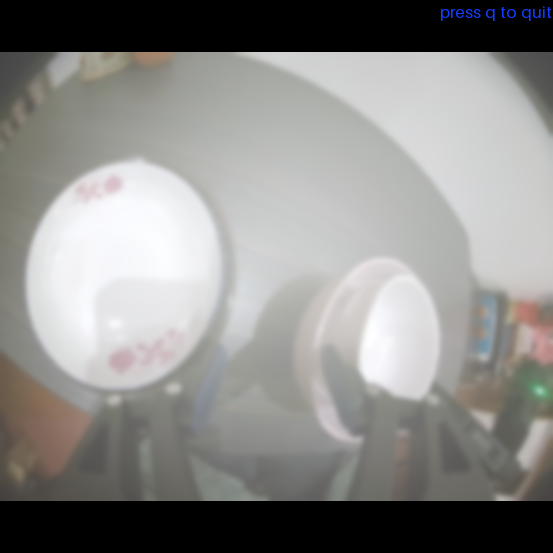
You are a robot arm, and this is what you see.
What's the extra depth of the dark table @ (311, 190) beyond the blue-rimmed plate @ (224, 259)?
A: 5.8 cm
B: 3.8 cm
A

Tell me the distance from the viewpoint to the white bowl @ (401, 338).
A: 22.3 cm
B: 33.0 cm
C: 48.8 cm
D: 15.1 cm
D

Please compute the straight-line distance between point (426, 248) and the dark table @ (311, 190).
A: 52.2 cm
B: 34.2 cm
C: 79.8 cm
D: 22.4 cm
D

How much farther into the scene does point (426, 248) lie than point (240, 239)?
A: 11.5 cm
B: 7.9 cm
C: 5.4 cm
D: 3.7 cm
A

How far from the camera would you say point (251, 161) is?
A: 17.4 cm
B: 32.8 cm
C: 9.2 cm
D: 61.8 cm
A

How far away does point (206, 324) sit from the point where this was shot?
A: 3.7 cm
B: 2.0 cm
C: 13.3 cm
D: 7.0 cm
C

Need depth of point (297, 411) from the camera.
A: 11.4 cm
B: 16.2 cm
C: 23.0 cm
B

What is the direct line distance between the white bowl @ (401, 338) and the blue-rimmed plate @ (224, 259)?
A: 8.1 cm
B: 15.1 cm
B

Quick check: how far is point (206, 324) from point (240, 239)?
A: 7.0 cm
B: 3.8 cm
A

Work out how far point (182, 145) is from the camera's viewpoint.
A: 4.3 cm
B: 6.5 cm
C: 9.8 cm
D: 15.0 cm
D

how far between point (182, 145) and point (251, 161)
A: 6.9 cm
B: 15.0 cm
A

